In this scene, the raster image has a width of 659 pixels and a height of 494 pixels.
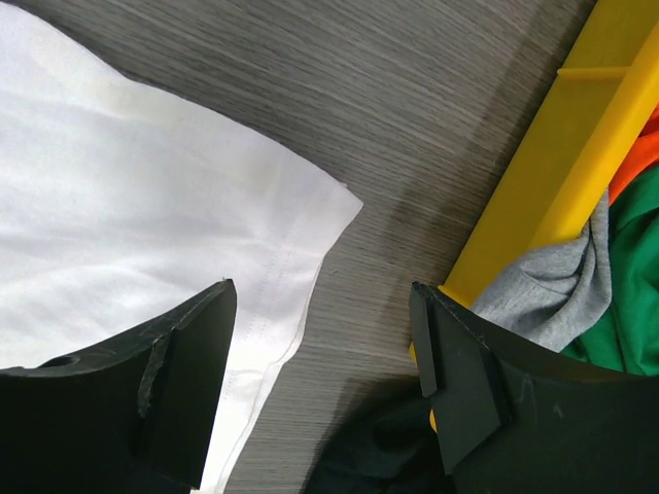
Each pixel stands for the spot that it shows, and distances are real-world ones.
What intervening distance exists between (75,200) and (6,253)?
0.033 meters

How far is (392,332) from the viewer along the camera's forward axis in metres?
0.238

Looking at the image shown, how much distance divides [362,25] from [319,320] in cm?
14.4

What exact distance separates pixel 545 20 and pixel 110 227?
0.743ft

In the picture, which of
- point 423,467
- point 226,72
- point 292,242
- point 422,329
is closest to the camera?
point 422,329

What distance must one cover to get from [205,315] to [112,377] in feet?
0.154

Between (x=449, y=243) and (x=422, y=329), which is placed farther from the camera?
(x=449, y=243)

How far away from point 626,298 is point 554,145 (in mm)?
76

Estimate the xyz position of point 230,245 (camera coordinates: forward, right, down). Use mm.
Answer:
(185, -46, -1)

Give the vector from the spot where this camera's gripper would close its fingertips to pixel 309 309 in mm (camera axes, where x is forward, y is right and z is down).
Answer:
(64, -9, 15)

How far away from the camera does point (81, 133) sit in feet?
0.491

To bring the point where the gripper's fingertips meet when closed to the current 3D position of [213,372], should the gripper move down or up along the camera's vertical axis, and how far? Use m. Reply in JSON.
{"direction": "down", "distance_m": 0.020}

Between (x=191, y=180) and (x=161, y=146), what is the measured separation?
0.018 m

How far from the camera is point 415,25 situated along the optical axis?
17.8 centimetres

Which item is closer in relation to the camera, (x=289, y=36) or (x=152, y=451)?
(x=152, y=451)

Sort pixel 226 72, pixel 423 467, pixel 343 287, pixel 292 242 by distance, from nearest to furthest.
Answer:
pixel 226 72 < pixel 292 242 < pixel 343 287 < pixel 423 467

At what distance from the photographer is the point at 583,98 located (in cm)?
18.4

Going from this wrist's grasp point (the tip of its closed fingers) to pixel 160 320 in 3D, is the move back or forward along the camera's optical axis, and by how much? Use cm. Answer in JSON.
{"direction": "back", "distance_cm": 4.7}

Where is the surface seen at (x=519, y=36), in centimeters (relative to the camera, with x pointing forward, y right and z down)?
(19.8, 9.3, -10.4)

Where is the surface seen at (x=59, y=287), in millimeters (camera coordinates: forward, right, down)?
(165, -113, 17)

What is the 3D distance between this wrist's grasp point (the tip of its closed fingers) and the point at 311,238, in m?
0.050

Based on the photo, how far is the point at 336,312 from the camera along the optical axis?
8.63 inches

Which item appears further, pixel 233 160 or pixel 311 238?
pixel 311 238

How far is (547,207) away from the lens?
0.588ft

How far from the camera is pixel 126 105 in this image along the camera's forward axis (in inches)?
5.93

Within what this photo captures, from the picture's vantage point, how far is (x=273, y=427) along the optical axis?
0.767 feet

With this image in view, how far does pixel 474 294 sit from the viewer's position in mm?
202
